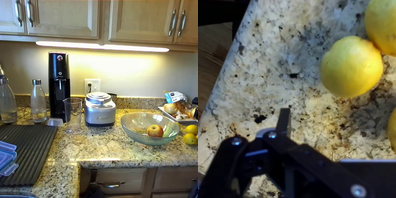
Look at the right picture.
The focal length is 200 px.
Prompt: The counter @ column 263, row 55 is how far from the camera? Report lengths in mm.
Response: I'd say 249 mm.

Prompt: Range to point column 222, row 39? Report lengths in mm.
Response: 1216 mm.

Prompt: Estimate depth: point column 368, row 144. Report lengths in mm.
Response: The camera is 285 mm from point column 368, row 144.

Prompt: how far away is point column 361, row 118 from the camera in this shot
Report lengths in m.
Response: Point column 361, row 118 sits about 0.266 m away.

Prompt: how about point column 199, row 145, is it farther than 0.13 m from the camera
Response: Yes.

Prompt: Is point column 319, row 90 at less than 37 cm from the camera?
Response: Yes.

